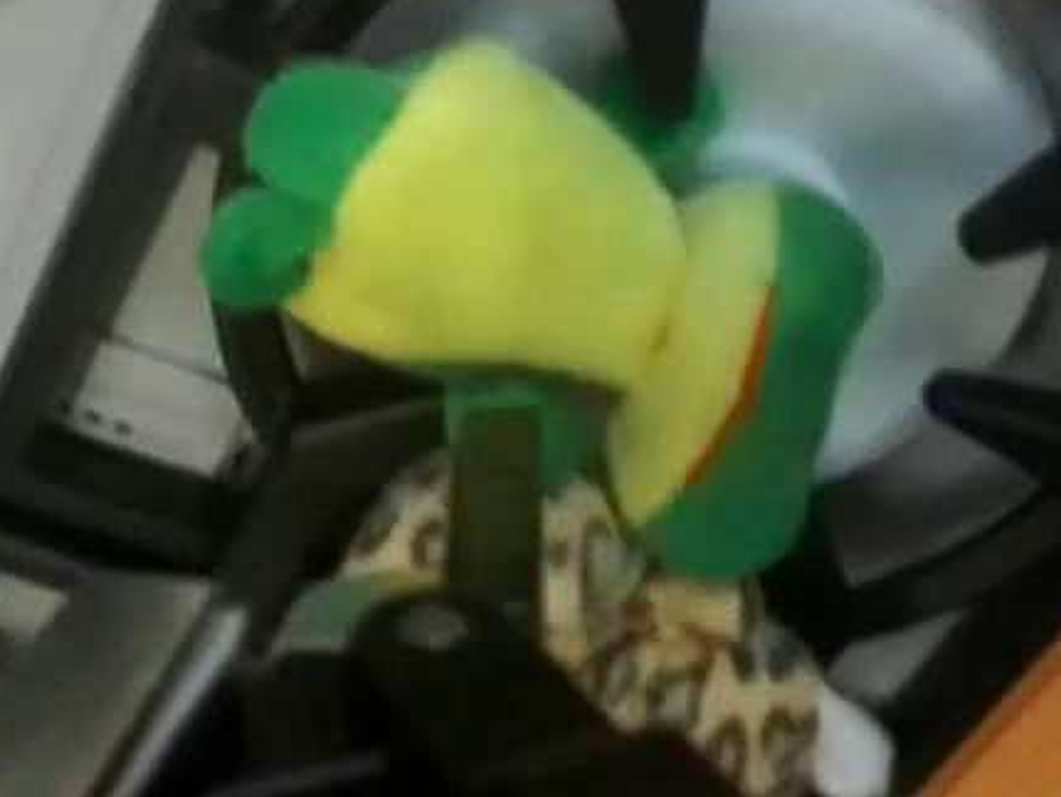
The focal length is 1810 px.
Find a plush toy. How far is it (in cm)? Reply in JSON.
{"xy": [460, 223], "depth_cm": 16.8}
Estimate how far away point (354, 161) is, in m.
0.17
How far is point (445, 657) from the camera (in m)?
0.11
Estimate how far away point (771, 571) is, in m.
0.22
